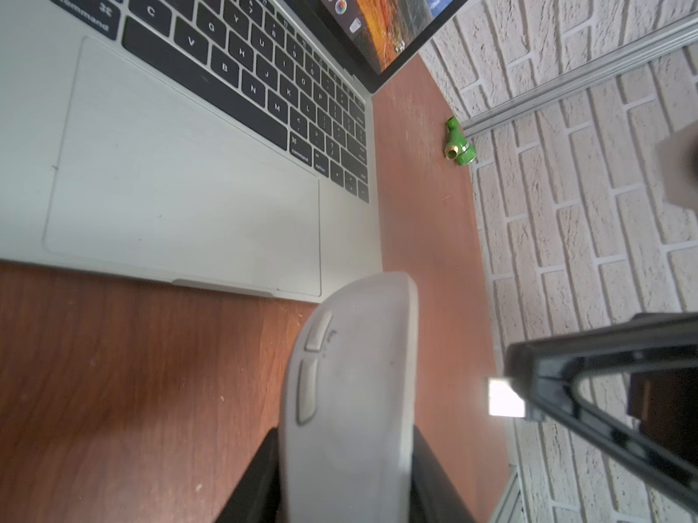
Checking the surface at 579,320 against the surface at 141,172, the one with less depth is the surface at 141,172.
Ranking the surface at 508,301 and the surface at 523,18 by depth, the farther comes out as the surface at 508,301.
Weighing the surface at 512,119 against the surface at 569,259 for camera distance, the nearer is the surface at 569,259.
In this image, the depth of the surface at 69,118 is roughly 11.2cm.
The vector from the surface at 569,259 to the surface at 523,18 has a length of 42.2cm.
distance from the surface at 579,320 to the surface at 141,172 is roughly 70.1cm
